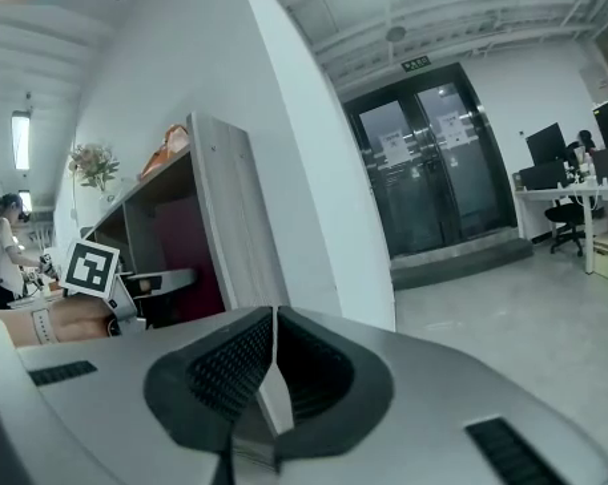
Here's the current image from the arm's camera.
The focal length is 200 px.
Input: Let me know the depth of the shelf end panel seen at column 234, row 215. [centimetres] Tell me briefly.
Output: I'd say 25.6 cm.
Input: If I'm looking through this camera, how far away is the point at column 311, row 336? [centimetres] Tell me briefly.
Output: It's about 8.5 cm away.
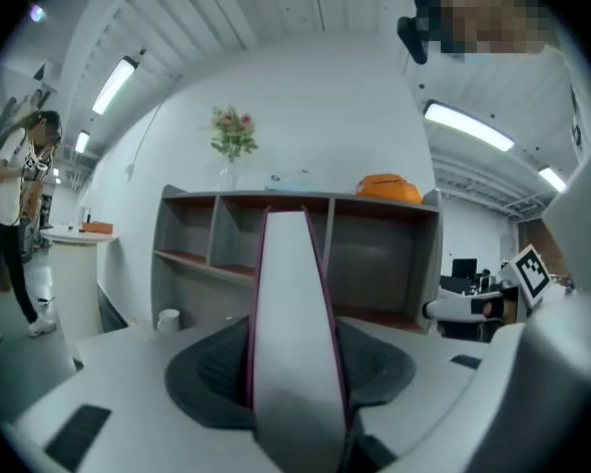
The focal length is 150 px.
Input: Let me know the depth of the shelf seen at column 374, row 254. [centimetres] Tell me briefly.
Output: I'd say 41.0 cm.
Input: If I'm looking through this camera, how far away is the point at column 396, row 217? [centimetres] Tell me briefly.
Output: It's about 37.2 cm away.
